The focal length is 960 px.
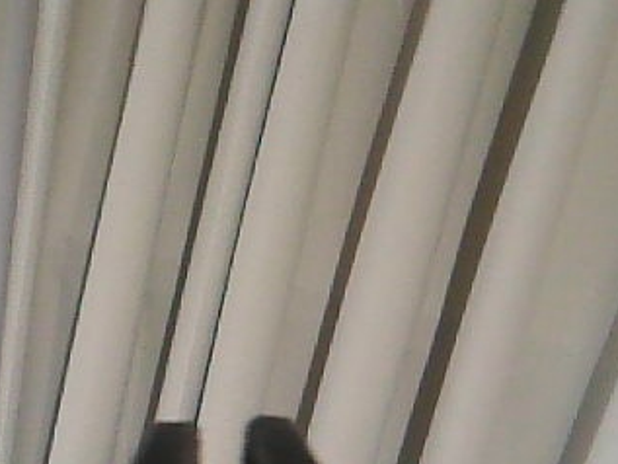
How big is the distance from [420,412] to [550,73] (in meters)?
0.350

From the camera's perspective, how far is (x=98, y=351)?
0.916 m

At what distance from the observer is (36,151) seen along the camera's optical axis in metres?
0.867

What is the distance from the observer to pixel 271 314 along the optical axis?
909mm

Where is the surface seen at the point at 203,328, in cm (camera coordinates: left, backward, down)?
(9.9, -91.0, 9.2)

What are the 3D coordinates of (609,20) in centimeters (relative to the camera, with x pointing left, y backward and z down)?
(-25.3, -85.5, -18.0)

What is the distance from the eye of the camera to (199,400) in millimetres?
924

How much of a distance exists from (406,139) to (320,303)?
186 mm

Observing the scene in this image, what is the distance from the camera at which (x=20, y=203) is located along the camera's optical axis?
0.879 meters

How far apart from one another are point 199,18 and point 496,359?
1.366ft

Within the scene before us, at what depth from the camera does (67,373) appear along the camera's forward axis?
3.004ft

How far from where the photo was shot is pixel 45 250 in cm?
90.8

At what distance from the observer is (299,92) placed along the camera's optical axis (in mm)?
862

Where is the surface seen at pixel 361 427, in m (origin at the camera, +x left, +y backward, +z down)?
(-0.051, -0.944, 0.190)

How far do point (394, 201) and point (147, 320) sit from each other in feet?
0.874

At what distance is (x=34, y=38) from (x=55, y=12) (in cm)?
4.3

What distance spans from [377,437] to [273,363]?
0.411ft

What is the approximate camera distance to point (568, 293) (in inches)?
36.88
